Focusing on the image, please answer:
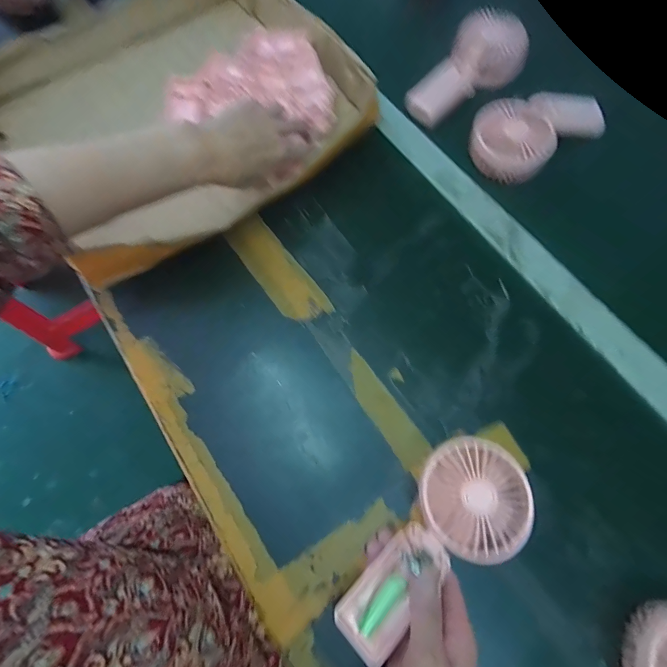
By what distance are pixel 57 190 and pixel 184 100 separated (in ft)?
0.922

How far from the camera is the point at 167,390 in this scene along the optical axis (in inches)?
14.93

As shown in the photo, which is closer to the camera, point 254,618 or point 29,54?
point 254,618

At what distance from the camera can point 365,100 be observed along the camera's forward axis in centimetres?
43.7

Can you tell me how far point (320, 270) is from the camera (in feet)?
1.400

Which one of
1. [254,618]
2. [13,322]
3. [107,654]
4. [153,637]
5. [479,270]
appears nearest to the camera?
[107,654]

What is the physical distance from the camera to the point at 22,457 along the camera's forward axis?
110.6cm

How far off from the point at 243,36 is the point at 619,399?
663 millimetres

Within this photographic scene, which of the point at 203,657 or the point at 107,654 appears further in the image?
the point at 203,657

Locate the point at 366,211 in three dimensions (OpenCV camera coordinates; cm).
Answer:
(3.9, -14.3, 44.7)

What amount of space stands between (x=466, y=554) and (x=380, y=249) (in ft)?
0.998

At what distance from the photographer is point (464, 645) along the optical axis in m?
0.263

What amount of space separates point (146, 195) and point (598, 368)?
447 millimetres

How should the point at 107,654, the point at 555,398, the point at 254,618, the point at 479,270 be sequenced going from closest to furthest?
the point at 107,654 < the point at 254,618 < the point at 555,398 < the point at 479,270

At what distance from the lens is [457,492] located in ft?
0.998

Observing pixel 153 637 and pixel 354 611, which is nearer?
pixel 153 637

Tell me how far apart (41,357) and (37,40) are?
1.003 metres

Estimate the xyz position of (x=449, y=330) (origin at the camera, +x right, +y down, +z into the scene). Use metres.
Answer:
(0.121, -0.003, 0.400)

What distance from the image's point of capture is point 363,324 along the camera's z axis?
1.326 ft

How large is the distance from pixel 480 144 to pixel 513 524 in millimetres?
408

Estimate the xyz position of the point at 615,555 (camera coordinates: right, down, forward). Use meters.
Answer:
(0.239, 0.188, 0.325)

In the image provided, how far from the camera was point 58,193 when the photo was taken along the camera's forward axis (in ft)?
0.902

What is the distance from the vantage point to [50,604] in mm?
187
